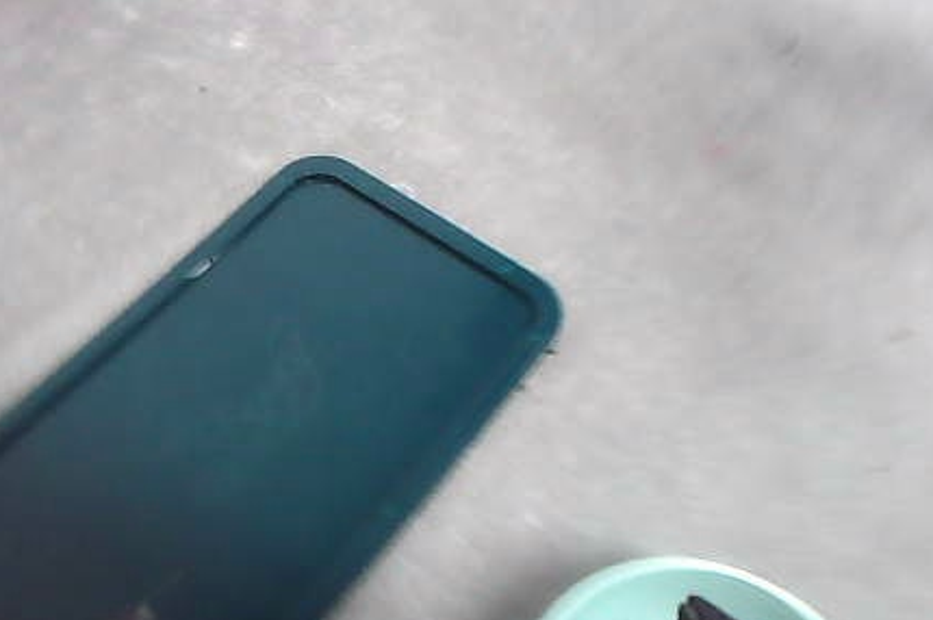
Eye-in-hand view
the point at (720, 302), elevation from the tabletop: 0.0cm
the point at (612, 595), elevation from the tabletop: 2.8cm
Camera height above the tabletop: 37.9cm
